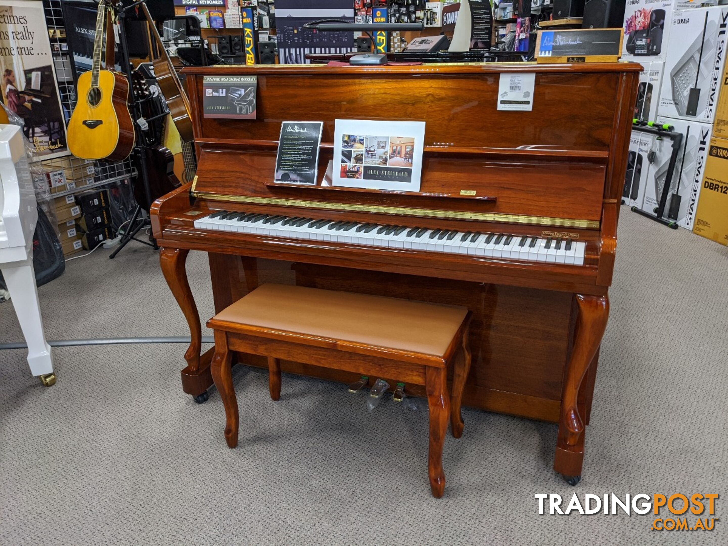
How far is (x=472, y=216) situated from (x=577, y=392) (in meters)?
0.62

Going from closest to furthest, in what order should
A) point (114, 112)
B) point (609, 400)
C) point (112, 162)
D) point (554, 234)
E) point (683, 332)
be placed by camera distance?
point (554, 234) < point (609, 400) < point (683, 332) < point (114, 112) < point (112, 162)

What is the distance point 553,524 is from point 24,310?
205cm

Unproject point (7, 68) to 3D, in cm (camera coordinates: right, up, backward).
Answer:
(-211, 121, -335)

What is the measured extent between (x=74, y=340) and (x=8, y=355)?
0.28m

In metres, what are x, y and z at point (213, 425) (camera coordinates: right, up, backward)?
(-0.55, -0.56, -2.08)

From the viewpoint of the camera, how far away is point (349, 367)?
1655 millimetres

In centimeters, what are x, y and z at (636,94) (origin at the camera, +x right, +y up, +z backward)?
(74, 48, -153)

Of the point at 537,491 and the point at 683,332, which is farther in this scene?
the point at 683,332

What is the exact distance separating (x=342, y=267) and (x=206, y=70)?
849 mm

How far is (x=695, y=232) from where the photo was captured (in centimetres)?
427

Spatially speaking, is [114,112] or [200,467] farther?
[114,112]

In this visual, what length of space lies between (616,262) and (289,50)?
2.44 metres

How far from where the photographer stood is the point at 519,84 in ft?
5.59

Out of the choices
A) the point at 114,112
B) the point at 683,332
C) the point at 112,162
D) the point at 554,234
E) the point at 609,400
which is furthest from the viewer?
the point at 112,162

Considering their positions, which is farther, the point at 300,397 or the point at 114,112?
the point at 114,112

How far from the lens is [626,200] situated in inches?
202

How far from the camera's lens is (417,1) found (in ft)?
21.6

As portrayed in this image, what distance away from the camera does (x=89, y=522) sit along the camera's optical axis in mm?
1660

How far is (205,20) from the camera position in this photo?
18.7 feet

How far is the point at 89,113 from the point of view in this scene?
11.3ft

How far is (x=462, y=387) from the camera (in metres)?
1.90

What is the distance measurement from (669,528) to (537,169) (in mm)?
1097
